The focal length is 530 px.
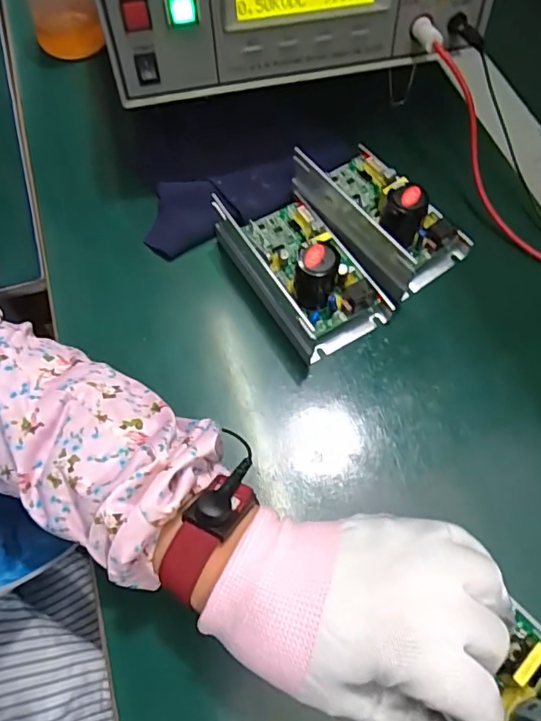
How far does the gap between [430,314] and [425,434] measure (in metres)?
0.094

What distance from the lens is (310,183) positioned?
0.425m

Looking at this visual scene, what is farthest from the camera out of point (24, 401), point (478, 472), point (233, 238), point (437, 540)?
point (233, 238)

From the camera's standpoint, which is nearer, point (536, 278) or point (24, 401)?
point (24, 401)

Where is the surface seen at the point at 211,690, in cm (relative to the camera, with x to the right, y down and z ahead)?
(-3.1, 17.5, 28.1)

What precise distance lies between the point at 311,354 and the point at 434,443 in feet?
0.329

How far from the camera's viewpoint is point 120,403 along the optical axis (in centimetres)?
28.3

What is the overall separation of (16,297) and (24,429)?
19.3cm

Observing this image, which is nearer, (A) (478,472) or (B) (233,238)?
(A) (478,472)

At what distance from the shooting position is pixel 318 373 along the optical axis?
36.6cm

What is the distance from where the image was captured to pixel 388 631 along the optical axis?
0.662ft

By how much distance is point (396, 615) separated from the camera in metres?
0.204

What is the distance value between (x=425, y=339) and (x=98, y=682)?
331mm

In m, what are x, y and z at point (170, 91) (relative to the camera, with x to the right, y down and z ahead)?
(-0.073, -0.195, 0.382)

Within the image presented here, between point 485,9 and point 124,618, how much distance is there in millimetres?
485

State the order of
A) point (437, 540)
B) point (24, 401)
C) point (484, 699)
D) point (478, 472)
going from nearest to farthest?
point (484, 699)
point (437, 540)
point (24, 401)
point (478, 472)

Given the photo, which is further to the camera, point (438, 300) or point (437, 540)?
point (438, 300)

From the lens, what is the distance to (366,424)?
35.0 centimetres

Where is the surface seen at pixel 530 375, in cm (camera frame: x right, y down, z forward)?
(18.2, 1.0, 36.9)

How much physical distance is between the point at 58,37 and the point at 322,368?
0.424 meters

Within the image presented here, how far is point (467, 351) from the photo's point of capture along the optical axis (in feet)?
1.241

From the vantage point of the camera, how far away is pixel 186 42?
359 millimetres

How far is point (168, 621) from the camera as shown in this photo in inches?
11.72
